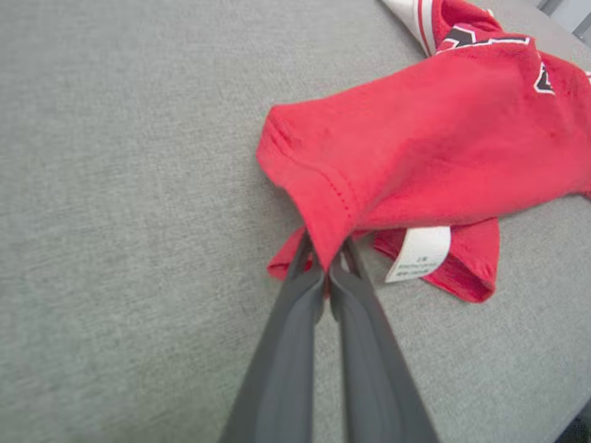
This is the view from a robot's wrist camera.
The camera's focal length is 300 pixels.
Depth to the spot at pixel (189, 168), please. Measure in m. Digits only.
0.166
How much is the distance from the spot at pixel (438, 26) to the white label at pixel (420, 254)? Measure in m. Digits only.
0.216
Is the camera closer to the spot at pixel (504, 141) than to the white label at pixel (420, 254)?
Nope.
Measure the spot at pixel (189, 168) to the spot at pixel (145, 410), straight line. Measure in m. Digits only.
0.110
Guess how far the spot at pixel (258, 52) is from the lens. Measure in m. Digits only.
0.220
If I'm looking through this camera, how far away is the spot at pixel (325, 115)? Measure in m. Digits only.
0.182
